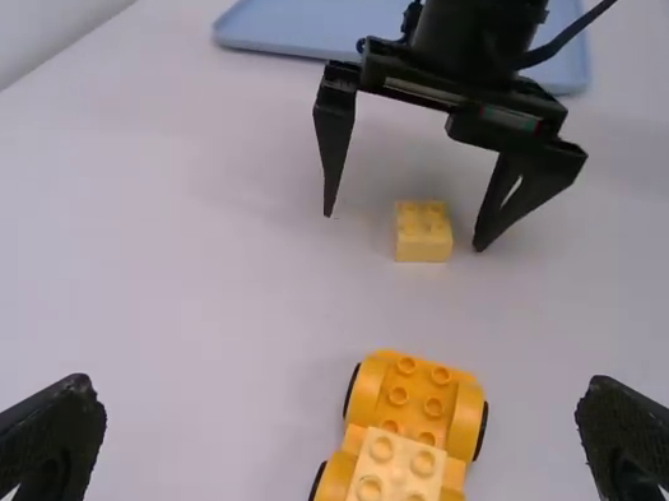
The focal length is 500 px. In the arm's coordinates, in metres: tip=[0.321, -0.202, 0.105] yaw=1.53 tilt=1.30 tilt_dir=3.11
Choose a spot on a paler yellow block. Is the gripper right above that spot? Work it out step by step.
Paler yellow block: at (393, 479)
Where the gripper would land: below the image
Gap right in the image ≈ 0.016 m
Gap up in the image ≈ 0.025 m
Image right, in the arm's axes = (cos(yaw), sin(yaw)) = (cos(1.53), sin(1.53)) = (0.041, 0.999)
Image up, in the arm's axes = (-sin(yaw), cos(yaw)) = (-0.999, 0.041)
Move = gap right × image right + gap up × image up = 0.016 × (0.041, 0.999) + 0.025 × (-0.999, 0.041) = (-0.024, 0.017) m
Goal = tip + move = (0.321, -0.202) + (-0.024, 0.017) = (0.297, -0.185) m
Length of the move = √((-0.024)² + 0.017²) = 0.029 m
Lined up (within 0.02 m)? 0.029 ≥ 0.02, so no
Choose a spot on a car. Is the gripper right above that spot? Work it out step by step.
Car: at (424, 397)
Where the gripper would land: below the image
Gap right in the image ≈ 0.034 m
Gap up in the image ≈ 0.066 m
Image right, in the arm's axes = (cos(yaw), sin(yaw)) = (cos(1.53), sin(1.53)) = (0.041, 0.999)
Image up, in the arm's axes = (-sin(yaw), cos(yaw)) = (-0.999, 0.041)
Move = gap right × image right + gap up × image up = 0.034 × (0.041, 0.999) + 0.066 × (-0.999, 0.041) = (-0.065, 0.037) m
Goal = tip + move = (0.321, -0.202) + (-0.065, 0.037) = (0.256, -0.165) m
Length of the move = √((-0.065)² + 0.037²) = 0.075 m
Lined up (within 0.02 m)? 0.075 ≥ 0.02, so no
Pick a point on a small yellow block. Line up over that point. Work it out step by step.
Small yellow block: at (422, 231)
Where the gripper would land: below the image
Gap right in the image ≈ 0.047 m
Gap up in the image ≈ 0.173 m
Image right, in the arm's axes = (cos(yaw), sin(yaw)) = (cos(1.53), sin(1.53)) = (0.041, 0.999)
Image up, in the arm's axes = (-sin(yaw), cos(yaw)) = (-0.999, 0.041)
Move = gap right × image right + gap up × image up = 0.047 × (0.041, 0.999) + 0.173 × (-0.999, 0.041) = (-0.171, 0.054) m
Goal = tip + move = (0.321, -0.202) + (-0.171, 0.054) = (0.150, -0.148) m
Length of the move = √((-0.171)² + 0.054²) = 0.179 m
Lined up before moving (within 0.02 m)? 0.179 ≥ 0.02, so no
